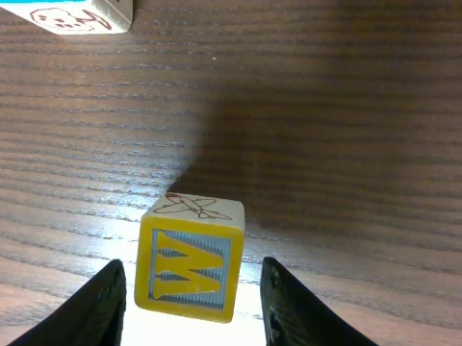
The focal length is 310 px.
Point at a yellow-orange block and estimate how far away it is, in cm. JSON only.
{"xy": [192, 234], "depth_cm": 8.7}
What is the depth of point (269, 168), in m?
0.111
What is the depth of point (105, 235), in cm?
12.5
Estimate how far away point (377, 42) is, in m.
0.100
